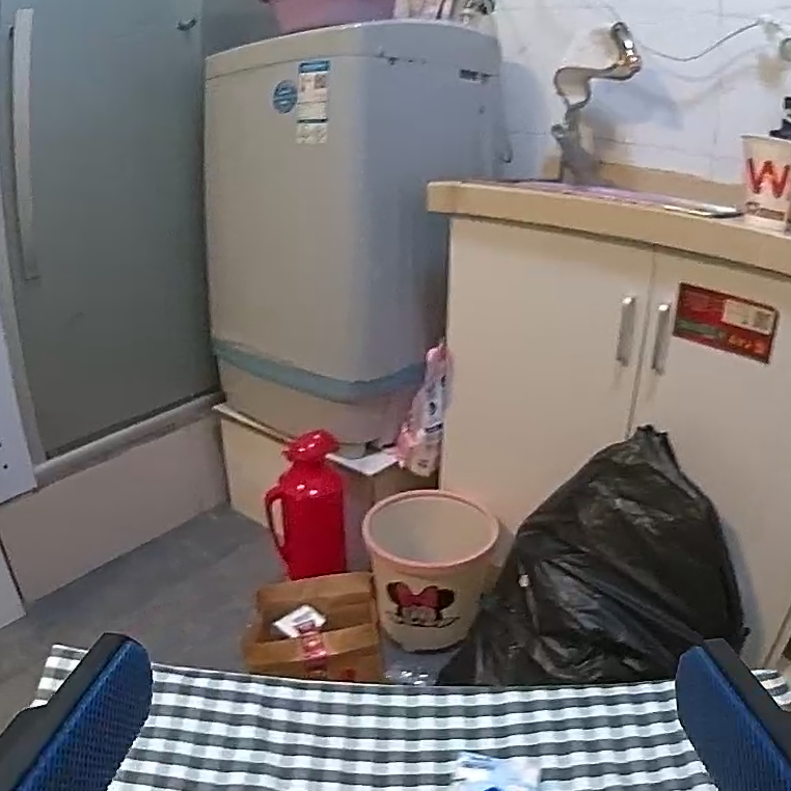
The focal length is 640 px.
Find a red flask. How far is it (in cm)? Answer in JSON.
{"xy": [312, 494], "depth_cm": 110.8}
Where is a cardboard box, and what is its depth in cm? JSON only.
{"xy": [347, 649], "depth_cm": 84.9}
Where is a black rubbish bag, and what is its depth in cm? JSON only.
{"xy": [619, 574], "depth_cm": 86.4}
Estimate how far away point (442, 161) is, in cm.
108.1
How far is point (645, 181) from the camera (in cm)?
113.9
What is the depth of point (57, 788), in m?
0.072
